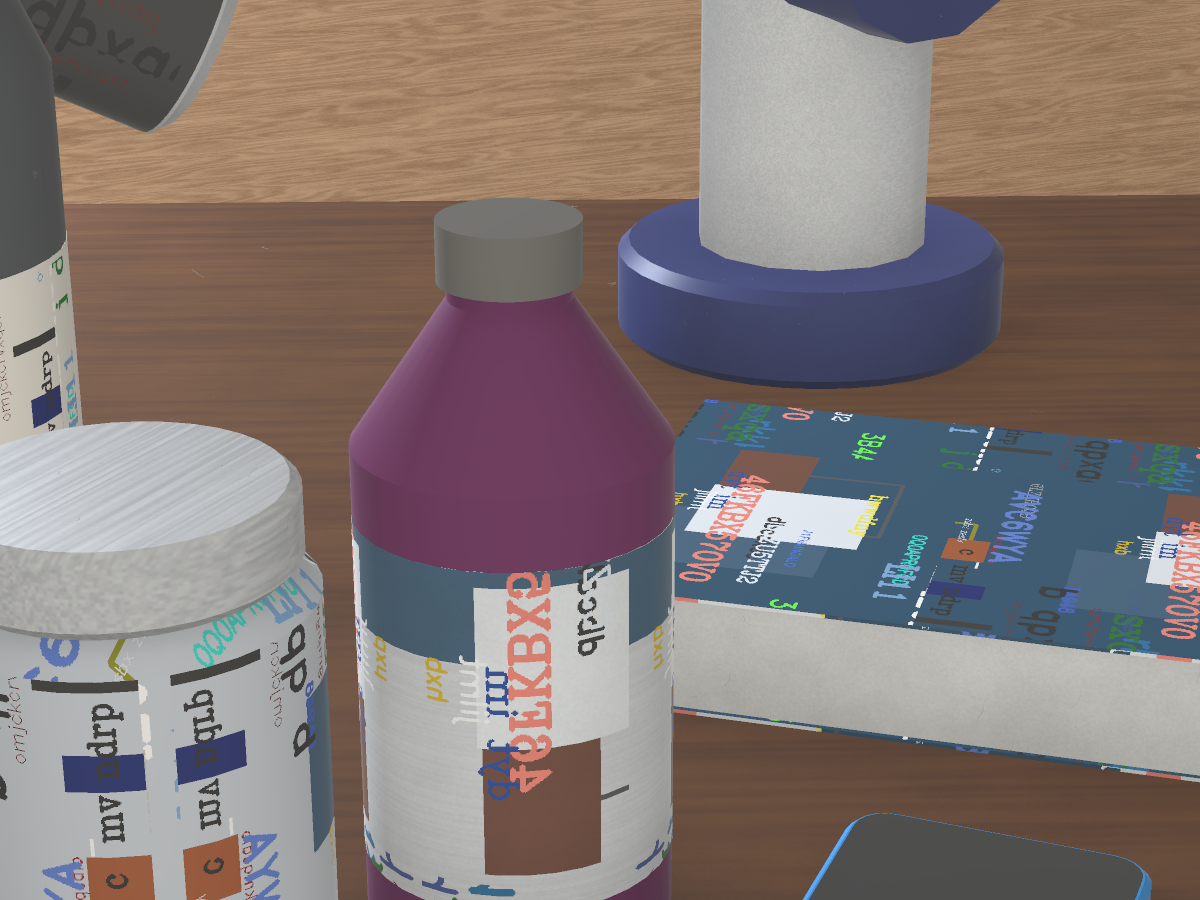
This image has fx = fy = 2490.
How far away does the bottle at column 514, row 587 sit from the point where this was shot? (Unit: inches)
19.4

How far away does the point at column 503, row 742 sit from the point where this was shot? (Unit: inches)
19.9

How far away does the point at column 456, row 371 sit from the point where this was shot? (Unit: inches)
19.4

